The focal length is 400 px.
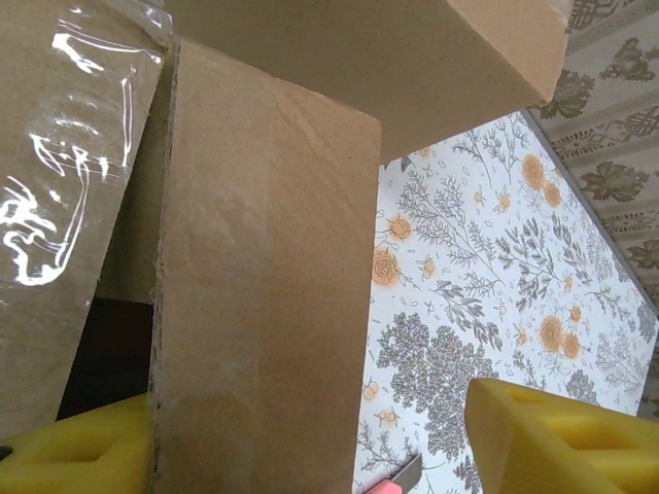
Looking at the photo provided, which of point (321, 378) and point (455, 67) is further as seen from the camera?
point (455, 67)

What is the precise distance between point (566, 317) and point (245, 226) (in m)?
0.492

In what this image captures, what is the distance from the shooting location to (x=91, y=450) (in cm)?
7.0

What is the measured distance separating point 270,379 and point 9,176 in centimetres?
6.4

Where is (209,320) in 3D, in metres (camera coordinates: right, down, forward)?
(-0.020, 0.012, 0.066)

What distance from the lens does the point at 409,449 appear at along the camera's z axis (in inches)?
12.93

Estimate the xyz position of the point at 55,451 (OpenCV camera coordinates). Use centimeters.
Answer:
(-4.5, 3.4, 6.5)

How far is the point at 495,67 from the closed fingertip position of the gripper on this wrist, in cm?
16.0

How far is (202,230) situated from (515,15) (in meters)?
0.181

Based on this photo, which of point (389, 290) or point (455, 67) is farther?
point (389, 290)

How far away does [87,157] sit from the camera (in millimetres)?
83

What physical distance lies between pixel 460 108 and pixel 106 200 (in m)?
0.182

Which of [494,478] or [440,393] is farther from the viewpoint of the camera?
[440,393]

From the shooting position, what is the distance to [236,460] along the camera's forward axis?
68 mm

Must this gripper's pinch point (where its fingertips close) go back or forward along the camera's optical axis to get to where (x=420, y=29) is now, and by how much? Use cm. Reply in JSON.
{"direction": "forward", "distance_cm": 8.2}

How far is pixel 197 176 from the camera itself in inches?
2.56

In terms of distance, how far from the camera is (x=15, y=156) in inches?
3.05

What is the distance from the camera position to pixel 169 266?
0.062m

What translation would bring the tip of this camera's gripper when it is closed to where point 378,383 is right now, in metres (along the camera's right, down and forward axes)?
(0.035, 0.073, 0.226)

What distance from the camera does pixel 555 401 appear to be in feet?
0.259

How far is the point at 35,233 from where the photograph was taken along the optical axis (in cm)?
7.8

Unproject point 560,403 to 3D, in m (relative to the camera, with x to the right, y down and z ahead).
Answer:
(0.045, 0.031, 0.078)

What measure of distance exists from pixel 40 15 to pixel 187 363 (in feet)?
0.252

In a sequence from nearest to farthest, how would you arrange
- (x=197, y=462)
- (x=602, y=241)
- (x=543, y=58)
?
(x=197, y=462) < (x=543, y=58) < (x=602, y=241)

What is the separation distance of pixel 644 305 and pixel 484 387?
0.629 meters

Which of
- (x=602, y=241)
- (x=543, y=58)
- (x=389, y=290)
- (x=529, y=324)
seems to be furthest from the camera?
(x=602, y=241)

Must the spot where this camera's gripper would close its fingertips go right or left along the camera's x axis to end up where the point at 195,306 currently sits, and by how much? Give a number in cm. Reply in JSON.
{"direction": "left", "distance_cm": 2.3}
